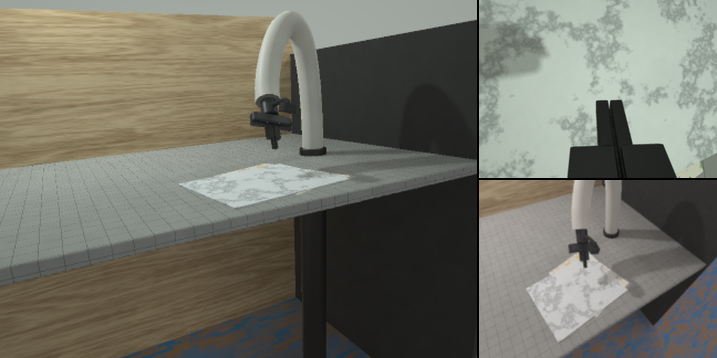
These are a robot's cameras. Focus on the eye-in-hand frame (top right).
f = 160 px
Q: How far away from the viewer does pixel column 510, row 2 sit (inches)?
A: Pixel column 510, row 2 lies at roughly 5.7 inches from the camera.
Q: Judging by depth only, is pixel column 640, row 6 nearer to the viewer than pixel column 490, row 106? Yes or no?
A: No
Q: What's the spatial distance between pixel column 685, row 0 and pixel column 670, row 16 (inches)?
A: The distance separating pixel column 685, row 0 and pixel column 670, row 16 is roughly 1.2 inches.
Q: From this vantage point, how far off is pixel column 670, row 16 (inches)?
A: Measured from the camera, pixel column 670, row 16 is 7.5 inches away.
